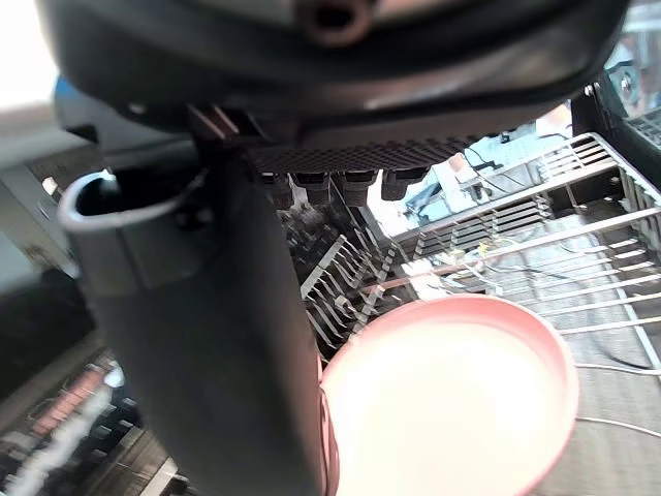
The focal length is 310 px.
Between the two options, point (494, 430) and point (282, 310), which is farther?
point (494, 430)

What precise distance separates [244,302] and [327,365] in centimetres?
30.4

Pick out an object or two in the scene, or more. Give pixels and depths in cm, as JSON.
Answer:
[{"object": "plate", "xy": [464, 402], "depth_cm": 25.1}]

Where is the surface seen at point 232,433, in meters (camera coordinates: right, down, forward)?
(-0.021, 0.036, 0.063)

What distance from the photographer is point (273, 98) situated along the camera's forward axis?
46 millimetres

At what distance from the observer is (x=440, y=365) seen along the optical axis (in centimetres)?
28.8

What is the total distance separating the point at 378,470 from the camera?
0.245 metres

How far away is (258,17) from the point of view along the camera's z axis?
37 mm

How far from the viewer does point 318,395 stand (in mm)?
86

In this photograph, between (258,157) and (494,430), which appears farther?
(494,430)

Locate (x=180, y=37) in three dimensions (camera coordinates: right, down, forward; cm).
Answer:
(-1.9, -2.7, 3.9)

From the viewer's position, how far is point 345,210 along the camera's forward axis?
0.569m

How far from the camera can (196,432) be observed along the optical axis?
0.201ft

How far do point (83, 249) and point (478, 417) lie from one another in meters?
0.268

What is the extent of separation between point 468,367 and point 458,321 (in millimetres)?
44

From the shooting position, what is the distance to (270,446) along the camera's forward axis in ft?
0.220

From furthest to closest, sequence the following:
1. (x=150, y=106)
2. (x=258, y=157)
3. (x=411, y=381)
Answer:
(x=411, y=381) → (x=258, y=157) → (x=150, y=106)

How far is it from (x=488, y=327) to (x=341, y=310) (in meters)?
0.218
